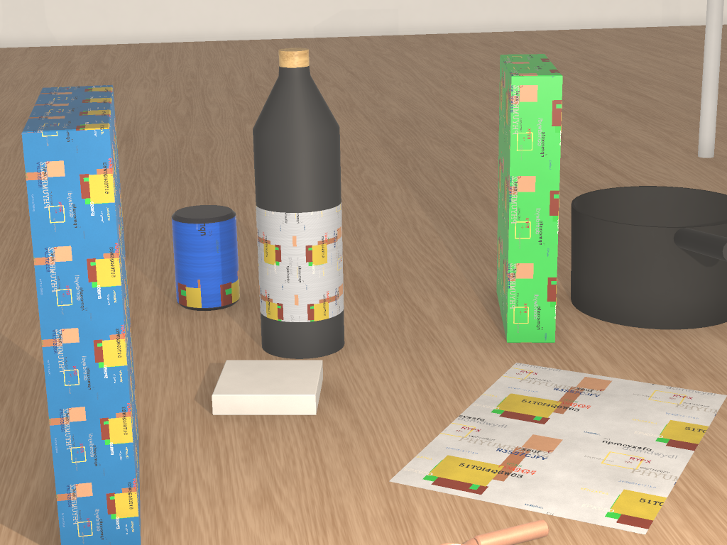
gripper opening for the can near 206,257: 0.07 m.
sensor-to-bottle near 299,216 distance: 1.25 m.
the can near 206,257 range from camera: 1.43 m.
longest side of the can near 206,257: 0.12 m.
